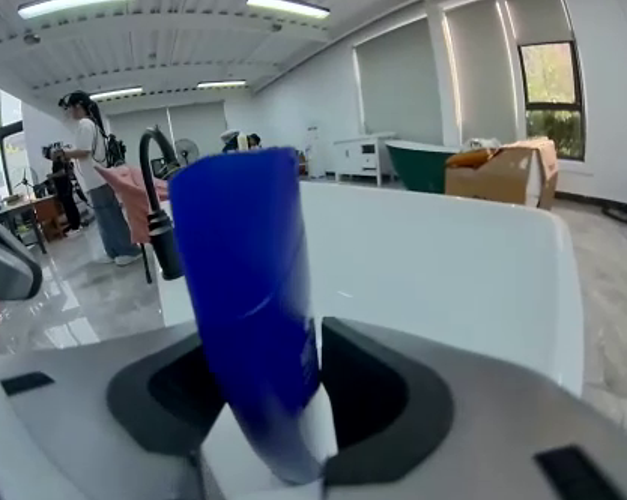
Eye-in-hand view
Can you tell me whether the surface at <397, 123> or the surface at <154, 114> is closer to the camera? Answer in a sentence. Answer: In this photo, of the surface at <397, 123> and the surface at <154, 114>, the one closer to the camera is the surface at <397, 123>.
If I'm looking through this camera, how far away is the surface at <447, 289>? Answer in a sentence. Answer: From the viewpoint of this photo, the surface at <447, 289> is 64 centimeters away.
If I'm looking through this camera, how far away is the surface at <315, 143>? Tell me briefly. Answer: The scene depth at the surface at <315, 143> is 467 centimeters.
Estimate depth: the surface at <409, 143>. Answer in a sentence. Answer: In this image, the depth of the surface at <409, 143> is roughly 301 centimeters.
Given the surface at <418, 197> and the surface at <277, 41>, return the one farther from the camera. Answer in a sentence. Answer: Between the surface at <418, 197> and the surface at <277, 41>, the more distant from the lens is the surface at <277, 41>.
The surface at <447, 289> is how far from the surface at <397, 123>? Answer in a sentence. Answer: The surface at <397, 123> and the surface at <447, 289> sit about 366 centimeters from each other.
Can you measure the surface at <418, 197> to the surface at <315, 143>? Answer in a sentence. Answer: A string stretched from the surface at <418, 197> to the surface at <315, 143> would measure 457 centimeters.
